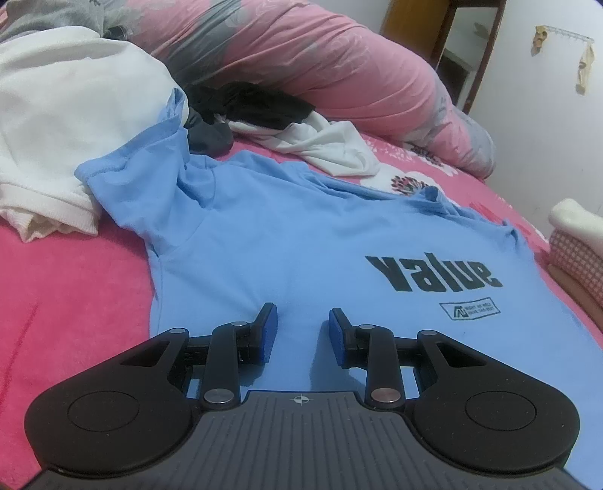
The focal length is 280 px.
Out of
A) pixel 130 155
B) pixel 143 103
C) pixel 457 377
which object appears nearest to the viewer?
pixel 457 377

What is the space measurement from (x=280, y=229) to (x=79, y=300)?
15.6 centimetres

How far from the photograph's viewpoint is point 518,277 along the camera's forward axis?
11.39 inches

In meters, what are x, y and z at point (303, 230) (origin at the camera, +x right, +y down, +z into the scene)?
(0.000, -0.015, 0.234)

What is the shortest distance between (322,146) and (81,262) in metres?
0.353

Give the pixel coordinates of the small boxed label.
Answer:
[476,311]

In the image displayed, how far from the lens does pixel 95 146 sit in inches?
6.99

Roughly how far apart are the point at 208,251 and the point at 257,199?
0.081m

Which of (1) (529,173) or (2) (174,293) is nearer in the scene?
(2) (174,293)

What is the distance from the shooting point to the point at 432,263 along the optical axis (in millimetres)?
256

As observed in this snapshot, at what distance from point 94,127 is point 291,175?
0.205 meters

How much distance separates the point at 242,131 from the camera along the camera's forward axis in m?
0.374

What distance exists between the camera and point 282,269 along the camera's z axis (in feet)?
0.612

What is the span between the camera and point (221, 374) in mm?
73

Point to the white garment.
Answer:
(64, 124)

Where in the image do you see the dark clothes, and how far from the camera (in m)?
[256, 106], 0.378 m

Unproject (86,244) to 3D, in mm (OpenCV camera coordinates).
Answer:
(-142, -3, 146)

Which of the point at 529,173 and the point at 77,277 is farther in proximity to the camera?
the point at 529,173

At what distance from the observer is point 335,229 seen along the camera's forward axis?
0.250 m

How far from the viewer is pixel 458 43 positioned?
6.022ft
